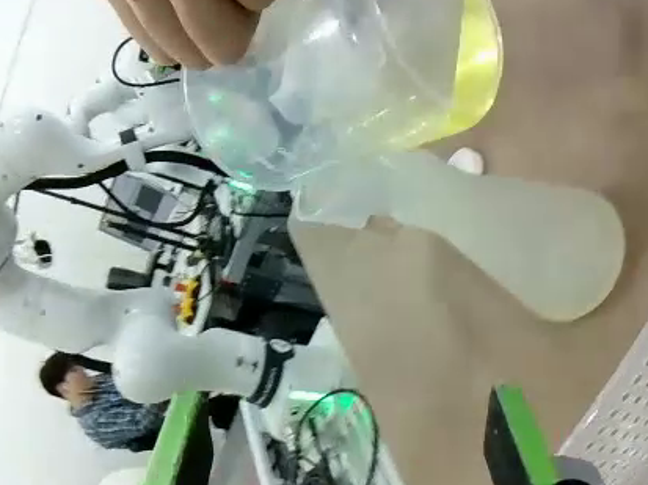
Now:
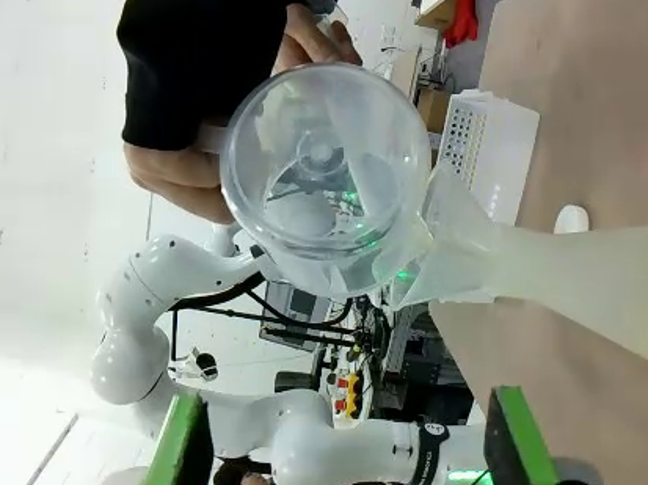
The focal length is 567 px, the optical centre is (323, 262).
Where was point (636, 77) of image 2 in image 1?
[564, 44]
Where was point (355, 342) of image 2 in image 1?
[197, 248]
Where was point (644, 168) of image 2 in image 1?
[555, 131]
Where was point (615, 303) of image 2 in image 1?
[523, 254]
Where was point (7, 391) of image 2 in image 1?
out of view
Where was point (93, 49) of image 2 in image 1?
out of view
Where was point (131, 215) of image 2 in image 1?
out of view
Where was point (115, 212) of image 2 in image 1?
out of view
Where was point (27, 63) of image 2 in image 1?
out of view
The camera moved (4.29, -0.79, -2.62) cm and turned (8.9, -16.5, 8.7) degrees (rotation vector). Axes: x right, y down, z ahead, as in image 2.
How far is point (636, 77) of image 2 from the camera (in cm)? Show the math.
Same point in image 1: (564, 44)
Lens distortion: too large to triangulate
Depth ≈ 47.2 cm
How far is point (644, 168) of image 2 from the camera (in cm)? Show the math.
Same point in image 1: (555, 131)
Lens distortion: too large to triangulate
Depth ≈ 45.0 cm
